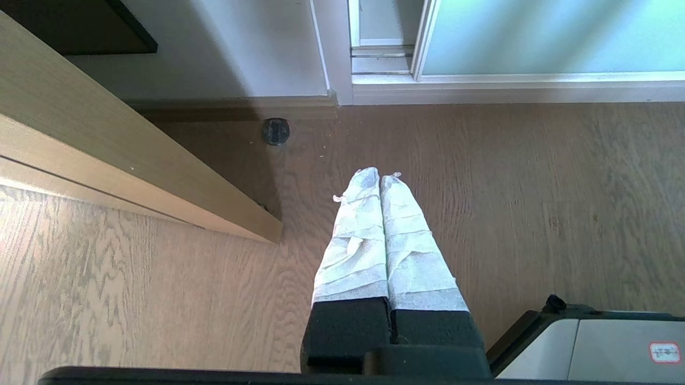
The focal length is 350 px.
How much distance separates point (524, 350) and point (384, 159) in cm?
44.2

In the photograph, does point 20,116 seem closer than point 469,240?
Yes

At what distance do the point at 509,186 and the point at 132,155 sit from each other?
0.68 meters

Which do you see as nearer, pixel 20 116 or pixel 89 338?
pixel 20 116

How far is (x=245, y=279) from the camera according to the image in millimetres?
688

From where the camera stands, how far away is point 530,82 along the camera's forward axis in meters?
0.69

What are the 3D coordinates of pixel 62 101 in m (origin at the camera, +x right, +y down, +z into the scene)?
(-0.156, -0.053, 0.190)

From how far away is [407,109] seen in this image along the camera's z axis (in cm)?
76.6

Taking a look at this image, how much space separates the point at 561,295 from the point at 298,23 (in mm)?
668

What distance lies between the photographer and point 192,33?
52.3 centimetres

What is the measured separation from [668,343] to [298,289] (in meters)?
0.54

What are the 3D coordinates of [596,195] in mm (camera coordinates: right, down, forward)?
(511, -5, 700)

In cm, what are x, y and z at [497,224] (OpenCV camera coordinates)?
(30.7, 5.3, 69.5)

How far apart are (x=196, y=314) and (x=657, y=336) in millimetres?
710

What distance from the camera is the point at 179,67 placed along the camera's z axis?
1.986ft

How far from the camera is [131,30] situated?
49.0cm

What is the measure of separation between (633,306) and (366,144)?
1.951 feet

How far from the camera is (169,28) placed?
20.17 inches

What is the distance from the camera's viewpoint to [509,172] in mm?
721

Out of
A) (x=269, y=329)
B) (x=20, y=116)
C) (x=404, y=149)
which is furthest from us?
(x=404, y=149)

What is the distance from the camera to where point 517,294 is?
65.9 cm

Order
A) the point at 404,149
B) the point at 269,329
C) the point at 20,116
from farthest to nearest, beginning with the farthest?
the point at 404,149
the point at 269,329
the point at 20,116
